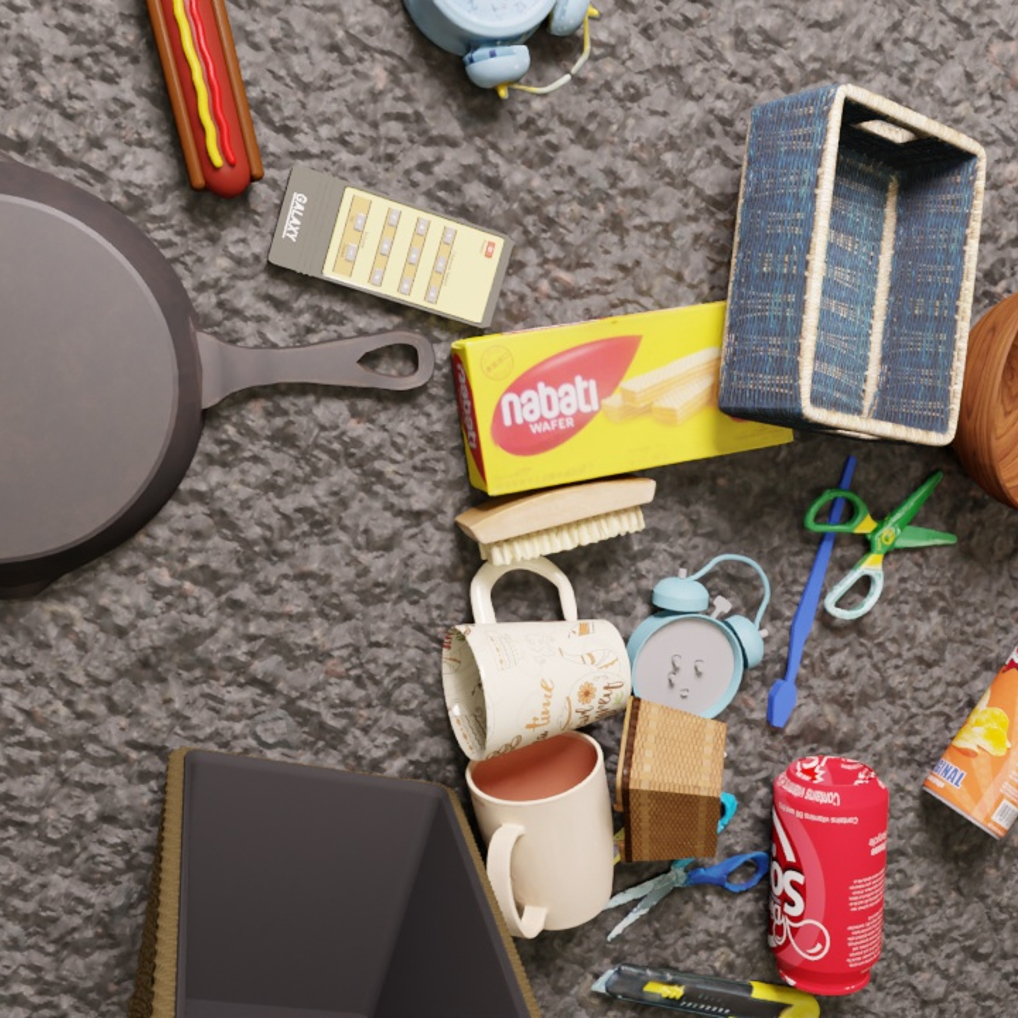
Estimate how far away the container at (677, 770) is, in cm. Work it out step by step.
Edge pixels: (675, 708), (661, 861)
True size ~ 9.3 cm
Apparent size = sqrt((675 - 661)**2 + (861 - 708)**2) = 154 px
Focal length ~ 1300 px
Depth = focal length * true size / apparent size = 1300 * 9.3 / 154 = 78.5 cm
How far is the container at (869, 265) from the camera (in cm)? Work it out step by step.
Edge pixels: (871, 92), (832, 433)
True size ~ 20.4 cm
Apparent size = sqrt((871 - 832)**2 + (433 - 92)**2) = 343 px
Depth = focal length * true size / apparent size = 1300 * 20.4 / 343 = 77.3 cm
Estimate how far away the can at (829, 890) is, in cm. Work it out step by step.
Edge pixels: (832, 756), (824, 995)
True size ~ 16.0 cm
Apparent size = sqrt((832 - 824)**2 + (995 - 756)**2) = 239 px
Depth = focal length * true size / apparent size = 1300 * 16.0 / 239 = 87.0 cm
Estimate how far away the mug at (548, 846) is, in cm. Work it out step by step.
Edge pixels: (530, 743), (573, 928)
True size ~ 11.5 cm
Apparent size = sqrt((573 - 530)**2 + (928 - 743)**2) = 190 px
Depth = focal length * true size / apparent size = 1300 * 11.5 / 190 = 78.7 cm
